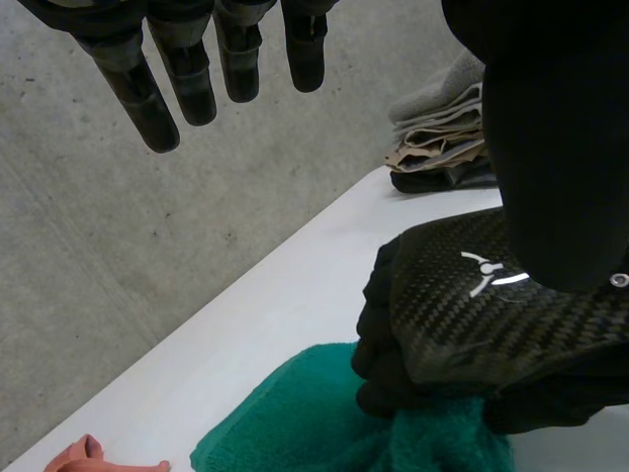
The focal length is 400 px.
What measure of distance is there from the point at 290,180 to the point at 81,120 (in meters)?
0.389

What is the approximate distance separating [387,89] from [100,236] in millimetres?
783

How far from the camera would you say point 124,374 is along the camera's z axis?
0.603m

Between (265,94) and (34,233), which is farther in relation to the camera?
(265,94)

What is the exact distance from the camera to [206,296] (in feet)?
2.328

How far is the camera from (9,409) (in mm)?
528

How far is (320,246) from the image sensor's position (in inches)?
26.94

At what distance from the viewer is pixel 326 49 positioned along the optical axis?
914mm

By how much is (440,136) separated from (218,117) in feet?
1.307

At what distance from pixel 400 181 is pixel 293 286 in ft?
0.852

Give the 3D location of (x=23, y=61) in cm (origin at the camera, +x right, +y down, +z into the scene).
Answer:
(-40.4, -24.4, 55.5)

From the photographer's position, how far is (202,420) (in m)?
0.397

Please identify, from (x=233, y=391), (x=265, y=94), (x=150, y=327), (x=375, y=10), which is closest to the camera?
(x=233, y=391)

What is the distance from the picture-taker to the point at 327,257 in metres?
0.626

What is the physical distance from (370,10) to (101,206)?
32.16 inches

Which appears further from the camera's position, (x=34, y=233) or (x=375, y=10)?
(x=375, y=10)

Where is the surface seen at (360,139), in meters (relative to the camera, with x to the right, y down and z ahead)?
(0.113, -0.235, 0.973)

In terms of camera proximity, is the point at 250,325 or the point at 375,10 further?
the point at 375,10

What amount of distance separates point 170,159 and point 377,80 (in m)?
0.597

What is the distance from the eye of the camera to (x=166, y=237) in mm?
669

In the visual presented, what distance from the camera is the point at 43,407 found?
55.1 centimetres

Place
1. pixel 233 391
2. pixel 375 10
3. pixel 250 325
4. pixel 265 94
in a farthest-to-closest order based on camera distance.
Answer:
pixel 375 10 → pixel 265 94 → pixel 250 325 → pixel 233 391

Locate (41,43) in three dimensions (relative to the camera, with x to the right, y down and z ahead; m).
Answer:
(-0.389, -0.275, 0.570)
